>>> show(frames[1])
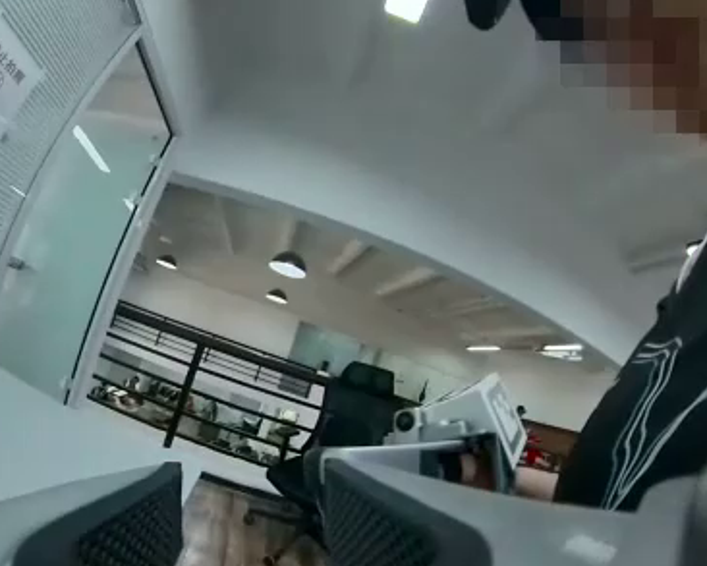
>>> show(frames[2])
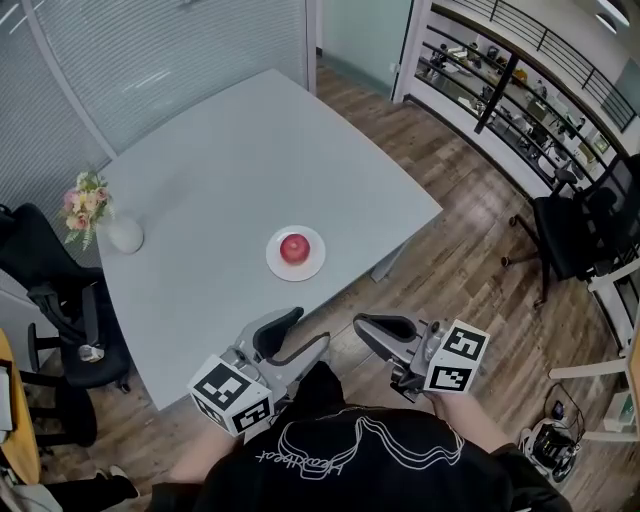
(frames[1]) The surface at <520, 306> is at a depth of 9.1 ft.
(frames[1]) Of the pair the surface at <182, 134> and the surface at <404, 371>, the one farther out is the surface at <404, 371>.
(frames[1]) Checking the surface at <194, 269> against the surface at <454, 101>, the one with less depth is the surface at <454, 101>.
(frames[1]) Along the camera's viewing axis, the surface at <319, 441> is 5.5 ft out.
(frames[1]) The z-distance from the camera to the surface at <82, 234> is 3.9 ft.
